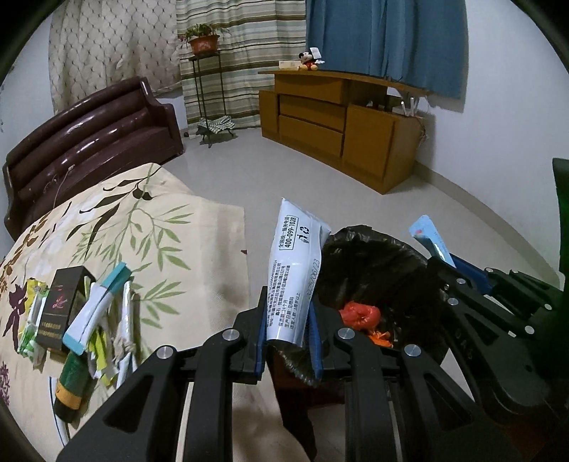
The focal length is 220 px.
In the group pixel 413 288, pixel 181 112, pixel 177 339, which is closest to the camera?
pixel 177 339

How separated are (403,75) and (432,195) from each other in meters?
0.878

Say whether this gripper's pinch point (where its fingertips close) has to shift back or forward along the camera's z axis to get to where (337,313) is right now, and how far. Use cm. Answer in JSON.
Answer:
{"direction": "back", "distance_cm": 3.7}

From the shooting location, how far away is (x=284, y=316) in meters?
0.090

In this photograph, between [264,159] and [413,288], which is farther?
[264,159]

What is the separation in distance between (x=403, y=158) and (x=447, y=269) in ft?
4.342

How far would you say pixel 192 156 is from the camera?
1768 millimetres

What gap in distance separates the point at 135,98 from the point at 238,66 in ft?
3.736

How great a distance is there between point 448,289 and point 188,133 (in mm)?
2673

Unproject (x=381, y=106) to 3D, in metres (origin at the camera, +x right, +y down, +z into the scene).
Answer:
(0.568, -0.801, 1.060)

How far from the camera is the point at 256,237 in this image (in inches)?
40.41

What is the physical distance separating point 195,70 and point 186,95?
361 millimetres

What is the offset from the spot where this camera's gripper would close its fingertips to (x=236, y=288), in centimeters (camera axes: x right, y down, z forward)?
(-4.3, 0.7, 4.6)

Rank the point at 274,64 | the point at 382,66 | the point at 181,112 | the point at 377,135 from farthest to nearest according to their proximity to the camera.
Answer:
1. the point at 181,112
2. the point at 274,64
3. the point at 382,66
4. the point at 377,135

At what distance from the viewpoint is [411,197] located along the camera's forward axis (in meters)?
1.239

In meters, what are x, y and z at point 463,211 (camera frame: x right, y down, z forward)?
(1.232, -0.191, 1.156)

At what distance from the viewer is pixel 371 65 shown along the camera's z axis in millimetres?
1180

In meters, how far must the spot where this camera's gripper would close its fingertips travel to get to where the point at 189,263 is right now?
0.088

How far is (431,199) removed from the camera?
4.046ft

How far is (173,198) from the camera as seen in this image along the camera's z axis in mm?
231

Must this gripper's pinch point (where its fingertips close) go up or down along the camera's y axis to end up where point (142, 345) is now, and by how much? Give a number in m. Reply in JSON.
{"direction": "down", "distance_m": 0.038}

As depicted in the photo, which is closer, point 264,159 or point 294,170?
point 294,170

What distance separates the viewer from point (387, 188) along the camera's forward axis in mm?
1252

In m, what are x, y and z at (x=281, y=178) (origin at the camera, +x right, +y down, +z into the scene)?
(-0.043, -0.390, 1.390)

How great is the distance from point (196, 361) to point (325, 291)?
0.294 m

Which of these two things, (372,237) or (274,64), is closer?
(372,237)

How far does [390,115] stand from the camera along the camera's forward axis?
0.919 m
